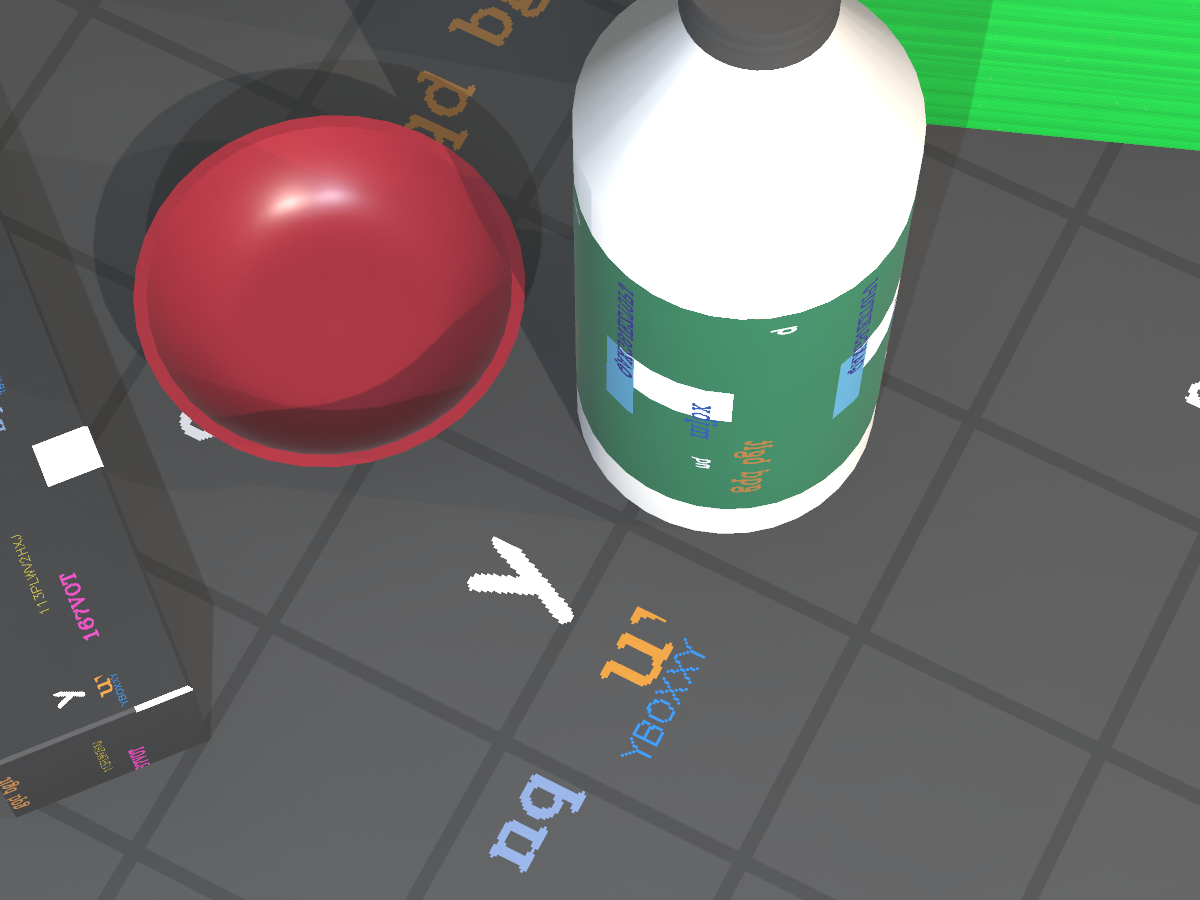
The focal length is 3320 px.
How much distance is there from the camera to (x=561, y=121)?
2.630ft

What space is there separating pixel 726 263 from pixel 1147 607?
0.554ft

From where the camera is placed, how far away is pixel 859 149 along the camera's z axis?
630 millimetres

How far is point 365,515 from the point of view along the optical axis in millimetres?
761

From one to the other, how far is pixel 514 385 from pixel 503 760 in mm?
92

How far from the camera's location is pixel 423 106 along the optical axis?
0.803 meters

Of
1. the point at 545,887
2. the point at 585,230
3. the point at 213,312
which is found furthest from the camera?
the point at 213,312

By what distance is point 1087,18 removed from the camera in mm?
749

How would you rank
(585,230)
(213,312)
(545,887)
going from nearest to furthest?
(585,230)
(545,887)
(213,312)

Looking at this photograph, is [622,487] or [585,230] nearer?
[585,230]

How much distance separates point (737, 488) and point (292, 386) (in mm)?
110

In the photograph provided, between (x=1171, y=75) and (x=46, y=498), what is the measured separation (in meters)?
0.275

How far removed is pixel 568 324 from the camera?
2.559 ft

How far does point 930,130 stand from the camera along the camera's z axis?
2.626 ft

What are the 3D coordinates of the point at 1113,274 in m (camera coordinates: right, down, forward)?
(0.122, -0.042, 0.785)

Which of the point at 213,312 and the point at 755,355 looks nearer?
the point at 755,355

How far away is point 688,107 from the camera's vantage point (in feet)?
2.034

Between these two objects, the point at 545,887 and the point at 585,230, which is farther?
the point at 545,887

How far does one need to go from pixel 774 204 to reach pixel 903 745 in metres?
0.162

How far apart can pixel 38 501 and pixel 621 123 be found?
0.560 feet

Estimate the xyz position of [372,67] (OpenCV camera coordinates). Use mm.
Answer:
(-55, -93, 807)

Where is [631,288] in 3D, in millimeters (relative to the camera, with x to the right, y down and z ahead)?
(6, -32, 662)

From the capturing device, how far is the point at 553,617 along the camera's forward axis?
75.1 centimetres
